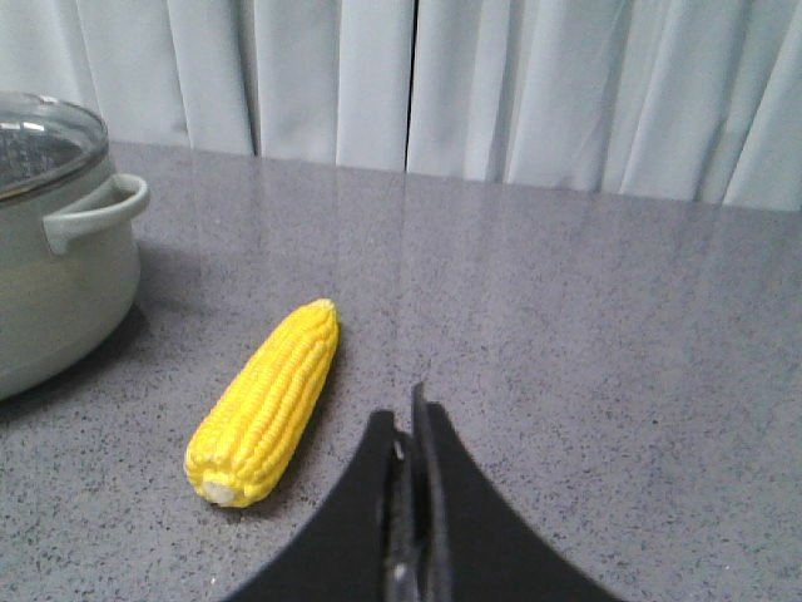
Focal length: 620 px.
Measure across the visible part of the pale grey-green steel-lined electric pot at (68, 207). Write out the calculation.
Real size ~ 18.6 cm
Opposite edges: (74, 105), (74, 361)
Apparent size = 361 - 105 = 256 px
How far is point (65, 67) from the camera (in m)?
0.78
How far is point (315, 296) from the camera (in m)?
0.52
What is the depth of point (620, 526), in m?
0.34
